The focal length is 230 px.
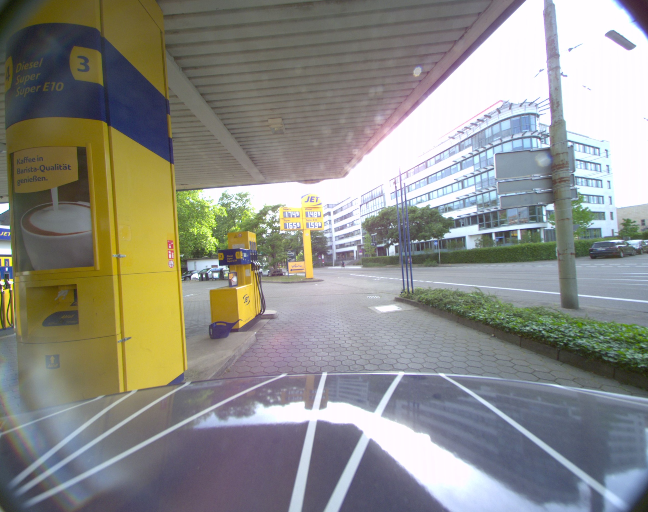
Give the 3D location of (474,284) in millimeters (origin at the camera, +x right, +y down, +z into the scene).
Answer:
(8181, 1440, 12517)

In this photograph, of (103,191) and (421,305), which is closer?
(103,191)

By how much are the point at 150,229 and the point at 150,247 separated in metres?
0.20

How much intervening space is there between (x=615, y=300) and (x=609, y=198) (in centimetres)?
6210

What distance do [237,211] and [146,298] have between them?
195ft

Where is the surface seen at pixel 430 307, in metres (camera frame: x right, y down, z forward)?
(2.92, 1.36, 6.32)

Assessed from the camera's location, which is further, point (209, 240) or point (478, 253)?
point (209, 240)

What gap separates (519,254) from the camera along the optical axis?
2430 centimetres

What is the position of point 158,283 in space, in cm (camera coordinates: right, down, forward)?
(-182, 27, 248)

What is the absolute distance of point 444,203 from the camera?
4078cm

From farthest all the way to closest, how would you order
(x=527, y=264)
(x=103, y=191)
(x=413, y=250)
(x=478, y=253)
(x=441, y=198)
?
1. (x=413, y=250)
2. (x=441, y=198)
3. (x=478, y=253)
4. (x=527, y=264)
5. (x=103, y=191)

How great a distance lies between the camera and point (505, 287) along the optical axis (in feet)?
36.3

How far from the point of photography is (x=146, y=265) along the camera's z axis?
2340 millimetres

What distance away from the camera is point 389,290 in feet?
42.0

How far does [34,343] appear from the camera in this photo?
187 cm

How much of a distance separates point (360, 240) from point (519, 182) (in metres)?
65.1

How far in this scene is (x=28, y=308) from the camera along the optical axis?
68.3 inches

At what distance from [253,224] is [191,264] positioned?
1703 centimetres

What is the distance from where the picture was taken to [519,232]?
3114 cm

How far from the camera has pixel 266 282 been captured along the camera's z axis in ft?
68.6

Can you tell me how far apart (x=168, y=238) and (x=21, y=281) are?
1.11m

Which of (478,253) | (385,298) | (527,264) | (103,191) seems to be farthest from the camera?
(478,253)
